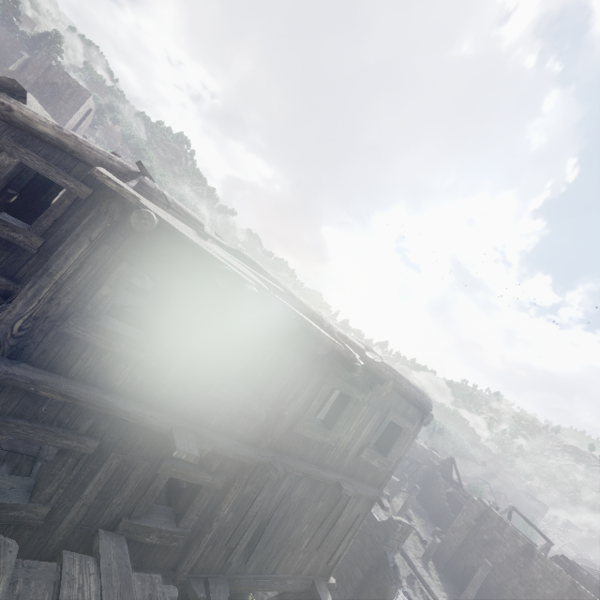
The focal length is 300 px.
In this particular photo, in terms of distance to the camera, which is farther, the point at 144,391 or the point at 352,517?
the point at 352,517

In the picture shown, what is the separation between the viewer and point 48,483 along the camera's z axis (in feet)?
14.2

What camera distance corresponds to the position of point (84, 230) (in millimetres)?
3916

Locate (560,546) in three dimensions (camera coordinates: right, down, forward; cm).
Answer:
(6732, 6368, 7762)

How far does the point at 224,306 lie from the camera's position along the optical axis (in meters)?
5.06

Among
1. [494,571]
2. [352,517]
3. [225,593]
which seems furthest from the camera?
[494,571]

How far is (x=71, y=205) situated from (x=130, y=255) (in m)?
2.61

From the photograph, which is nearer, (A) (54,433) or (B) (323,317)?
(A) (54,433)

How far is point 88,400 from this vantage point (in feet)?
14.0

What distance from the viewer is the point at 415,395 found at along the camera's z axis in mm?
8000

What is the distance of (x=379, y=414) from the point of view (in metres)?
7.58

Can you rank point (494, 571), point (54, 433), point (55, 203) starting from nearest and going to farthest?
point (54, 433) < point (55, 203) < point (494, 571)

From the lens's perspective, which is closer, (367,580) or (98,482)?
(98,482)

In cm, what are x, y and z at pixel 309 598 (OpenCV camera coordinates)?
(26, 802, 806)

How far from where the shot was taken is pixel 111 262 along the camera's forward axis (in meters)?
4.14

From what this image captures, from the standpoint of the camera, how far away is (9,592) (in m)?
3.27

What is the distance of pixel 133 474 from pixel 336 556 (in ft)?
21.0

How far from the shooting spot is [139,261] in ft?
13.9

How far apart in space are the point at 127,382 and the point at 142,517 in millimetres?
2648

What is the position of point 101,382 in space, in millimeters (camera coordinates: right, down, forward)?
(-2920, 1208, 4418)

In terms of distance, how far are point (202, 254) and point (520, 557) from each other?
3360 cm

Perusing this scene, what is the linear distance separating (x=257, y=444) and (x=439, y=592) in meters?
26.1

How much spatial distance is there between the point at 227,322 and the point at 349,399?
11.7 feet
